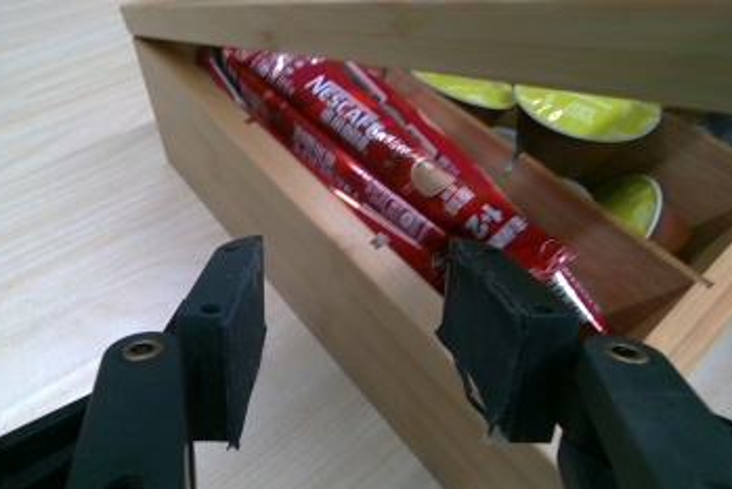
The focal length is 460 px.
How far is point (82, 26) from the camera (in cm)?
34.0
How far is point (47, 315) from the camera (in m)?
0.20
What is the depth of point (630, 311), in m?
0.15
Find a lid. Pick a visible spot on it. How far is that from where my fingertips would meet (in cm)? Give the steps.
Where the fingertips would meet: at (360, 277), depth: about 11.2 cm
Lid: at (594, 118), depth: about 16.8 cm
Forward = object depth - fingertip depth = 16.8 - 11.2 = 5.6 cm
Right of the fingertips: about 9.3 cm
Down from the fingertips: about -5.6 cm
Straight-line distance = sqrt(forward^2 + right^2 + down^2) = sqrt(5.6^2 + 9.3^2 + (-5.6)^2) = 12.2 cm
